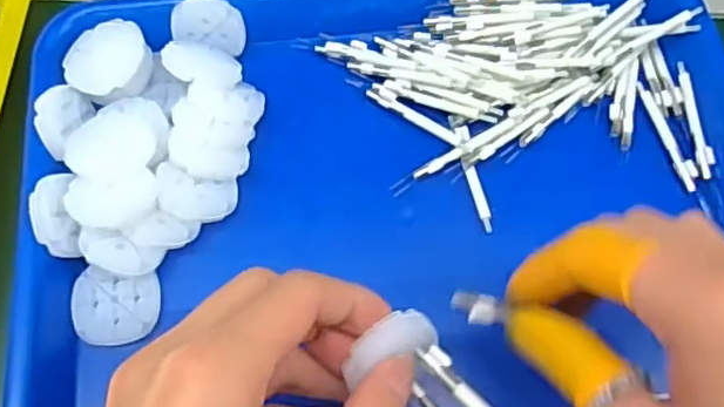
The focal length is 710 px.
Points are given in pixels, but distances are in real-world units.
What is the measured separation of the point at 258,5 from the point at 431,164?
0.414ft

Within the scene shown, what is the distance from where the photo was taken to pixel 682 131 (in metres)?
0.354

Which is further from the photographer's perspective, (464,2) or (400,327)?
(464,2)

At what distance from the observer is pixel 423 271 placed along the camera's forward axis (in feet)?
1.061

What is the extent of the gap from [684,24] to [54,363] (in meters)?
0.330

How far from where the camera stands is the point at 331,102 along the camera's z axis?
345mm

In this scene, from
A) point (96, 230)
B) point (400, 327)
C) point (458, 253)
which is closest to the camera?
point (400, 327)

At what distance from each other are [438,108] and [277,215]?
0.308 ft

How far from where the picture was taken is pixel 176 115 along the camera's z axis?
0.317 m

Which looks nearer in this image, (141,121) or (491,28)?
(141,121)

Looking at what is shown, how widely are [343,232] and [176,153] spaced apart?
82mm

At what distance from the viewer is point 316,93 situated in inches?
13.63

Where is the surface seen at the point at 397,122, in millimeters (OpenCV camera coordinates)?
(17, -40, 343)

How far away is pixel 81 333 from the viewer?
294 mm

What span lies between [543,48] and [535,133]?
4.7cm

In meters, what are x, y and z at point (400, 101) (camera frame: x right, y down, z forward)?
(0.019, -0.051, 0.347)

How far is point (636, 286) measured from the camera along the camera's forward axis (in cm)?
20.9

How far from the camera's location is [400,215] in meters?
0.330

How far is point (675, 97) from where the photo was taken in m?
0.359

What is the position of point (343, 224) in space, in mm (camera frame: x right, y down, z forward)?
(-9, 9, 328)

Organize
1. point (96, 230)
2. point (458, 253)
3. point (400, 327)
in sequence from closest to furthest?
point (400, 327) < point (96, 230) < point (458, 253)

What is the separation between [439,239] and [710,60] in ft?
0.538

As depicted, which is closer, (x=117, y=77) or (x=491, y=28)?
(x=117, y=77)
